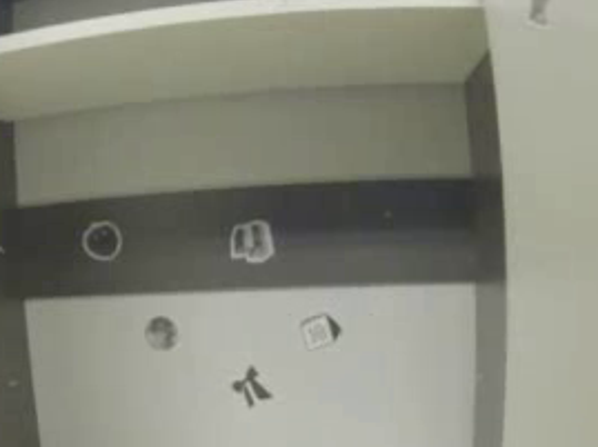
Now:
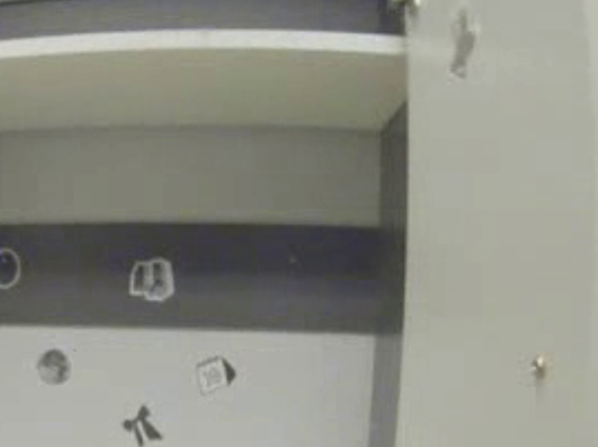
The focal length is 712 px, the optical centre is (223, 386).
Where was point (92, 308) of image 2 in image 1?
[194, 273]
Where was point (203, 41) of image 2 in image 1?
[281, 5]
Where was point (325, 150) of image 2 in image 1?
[412, 105]
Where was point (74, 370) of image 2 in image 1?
[181, 335]
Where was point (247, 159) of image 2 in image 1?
[335, 119]
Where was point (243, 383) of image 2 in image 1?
[349, 338]
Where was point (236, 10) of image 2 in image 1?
out of view
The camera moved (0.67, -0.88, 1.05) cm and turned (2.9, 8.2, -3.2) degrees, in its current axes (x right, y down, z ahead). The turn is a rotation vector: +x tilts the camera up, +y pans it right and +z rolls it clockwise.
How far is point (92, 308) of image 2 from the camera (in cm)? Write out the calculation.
In image 1: (194, 273)
Lens distortion: too large to triangulate
Estimated depth ≈ 72.6 cm
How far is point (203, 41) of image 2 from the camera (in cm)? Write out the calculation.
In image 1: (281, 5)
Lens distortion: too large to triangulate
Estimated depth ≈ 39.7 cm
